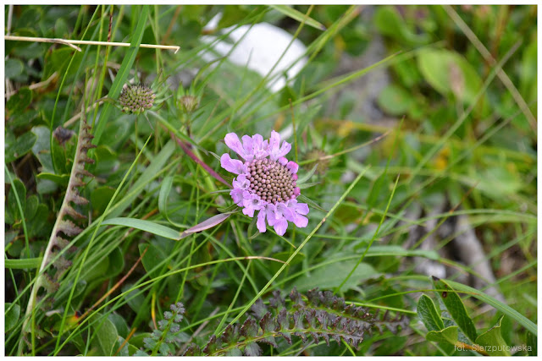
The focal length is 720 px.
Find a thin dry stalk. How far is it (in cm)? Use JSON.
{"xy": [89, 42], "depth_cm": 22.7}
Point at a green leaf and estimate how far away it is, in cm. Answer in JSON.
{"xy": [122, 71], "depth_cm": 22.5}
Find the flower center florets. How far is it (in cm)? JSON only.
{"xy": [270, 181], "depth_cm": 20.5}
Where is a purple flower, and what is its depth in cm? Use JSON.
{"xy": [265, 181], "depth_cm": 20.5}
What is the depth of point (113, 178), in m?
0.25
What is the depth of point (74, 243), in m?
0.23
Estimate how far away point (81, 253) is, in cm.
23.6
